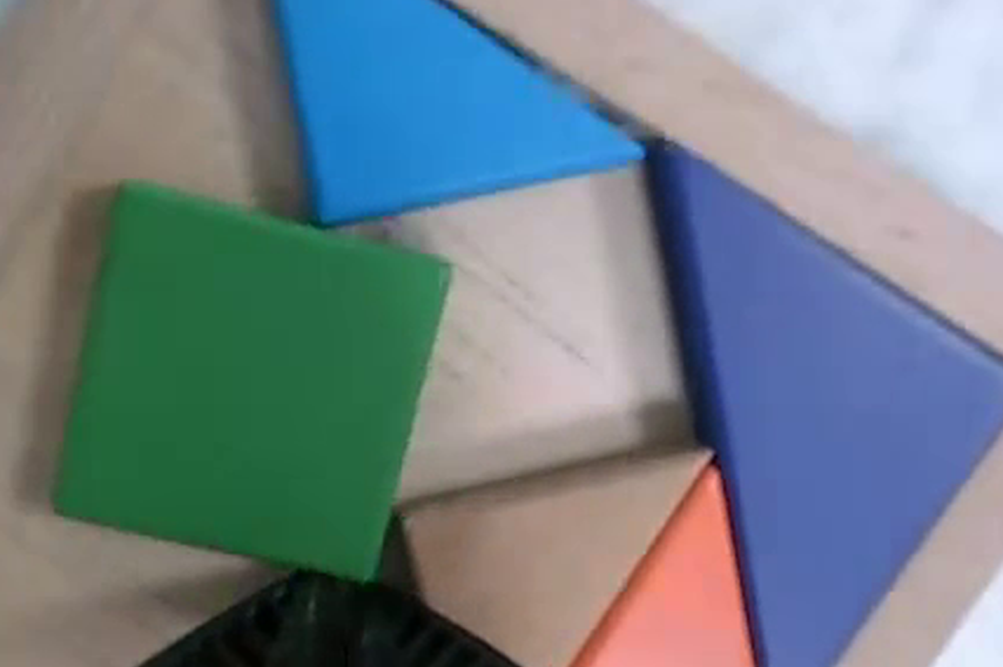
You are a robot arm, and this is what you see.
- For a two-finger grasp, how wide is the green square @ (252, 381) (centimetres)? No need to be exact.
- 4 cm
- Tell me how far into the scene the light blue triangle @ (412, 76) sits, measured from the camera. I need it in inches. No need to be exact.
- 4 in
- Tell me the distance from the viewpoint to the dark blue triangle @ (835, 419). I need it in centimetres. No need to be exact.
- 12 cm
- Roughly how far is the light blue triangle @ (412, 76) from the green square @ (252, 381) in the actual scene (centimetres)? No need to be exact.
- 4 cm
